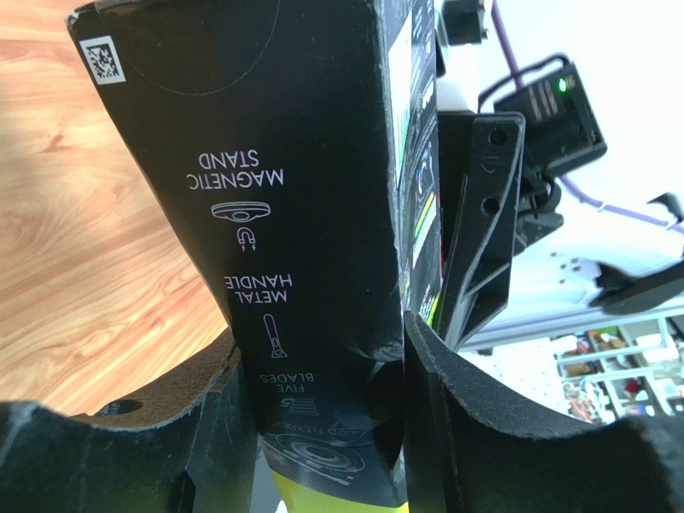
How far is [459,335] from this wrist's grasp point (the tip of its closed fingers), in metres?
0.097

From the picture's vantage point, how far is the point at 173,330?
368mm

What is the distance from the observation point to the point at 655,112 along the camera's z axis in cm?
69.9

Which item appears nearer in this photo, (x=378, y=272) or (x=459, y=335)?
(x=378, y=272)

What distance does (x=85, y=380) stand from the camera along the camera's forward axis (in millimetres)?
287

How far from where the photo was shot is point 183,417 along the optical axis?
2.58 inches

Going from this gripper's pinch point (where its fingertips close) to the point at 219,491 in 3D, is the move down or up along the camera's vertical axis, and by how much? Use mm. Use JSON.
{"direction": "down", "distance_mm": 23}

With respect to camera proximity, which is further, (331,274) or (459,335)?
(459,335)

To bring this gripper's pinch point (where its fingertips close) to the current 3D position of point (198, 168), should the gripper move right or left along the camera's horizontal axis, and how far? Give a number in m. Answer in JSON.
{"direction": "left", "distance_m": 0.022}

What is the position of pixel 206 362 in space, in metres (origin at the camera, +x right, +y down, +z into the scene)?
(-0.029, 0.022, 0.097)

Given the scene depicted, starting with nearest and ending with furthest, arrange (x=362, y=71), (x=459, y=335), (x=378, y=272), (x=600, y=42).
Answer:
(x=362, y=71) < (x=378, y=272) < (x=459, y=335) < (x=600, y=42)

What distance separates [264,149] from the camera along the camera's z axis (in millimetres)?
76

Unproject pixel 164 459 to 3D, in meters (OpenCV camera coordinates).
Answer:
(-0.022, 0.026, 0.057)

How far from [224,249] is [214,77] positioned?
3.2 cm

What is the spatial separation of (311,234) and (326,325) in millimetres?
23

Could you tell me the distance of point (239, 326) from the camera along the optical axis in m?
0.101

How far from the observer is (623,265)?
464mm

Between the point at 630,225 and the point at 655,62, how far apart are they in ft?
1.309

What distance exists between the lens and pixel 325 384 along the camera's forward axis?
10.9 cm

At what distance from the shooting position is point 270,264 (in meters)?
0.090

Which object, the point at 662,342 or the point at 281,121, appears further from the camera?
the point at 662,342

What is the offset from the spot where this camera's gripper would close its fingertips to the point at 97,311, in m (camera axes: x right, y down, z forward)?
(-0.162, 0.017, 0.158)

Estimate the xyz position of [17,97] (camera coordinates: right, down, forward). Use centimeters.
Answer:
(-20.9, -10.2, 29.1)

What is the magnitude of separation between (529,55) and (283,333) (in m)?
0.750

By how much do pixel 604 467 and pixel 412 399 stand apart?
0.247ft

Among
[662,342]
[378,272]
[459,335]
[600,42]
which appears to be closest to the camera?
[378,272]

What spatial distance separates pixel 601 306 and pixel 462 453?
542 millimetres
